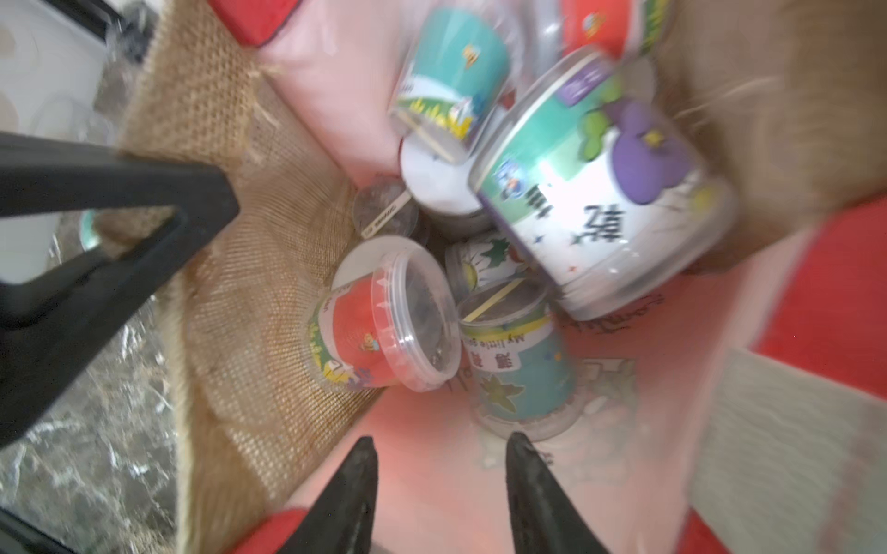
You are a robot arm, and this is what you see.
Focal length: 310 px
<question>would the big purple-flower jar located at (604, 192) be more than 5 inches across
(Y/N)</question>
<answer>N</answer>
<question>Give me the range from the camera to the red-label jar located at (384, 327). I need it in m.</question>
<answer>0.136 metres</answer>
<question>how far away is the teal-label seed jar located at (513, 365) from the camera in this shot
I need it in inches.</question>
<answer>6.2 inches</answer>
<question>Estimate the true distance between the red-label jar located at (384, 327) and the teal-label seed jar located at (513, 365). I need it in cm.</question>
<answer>6.9 centimetres</answer>
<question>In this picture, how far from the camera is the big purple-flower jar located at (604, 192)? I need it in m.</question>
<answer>0.120 metres</answer>
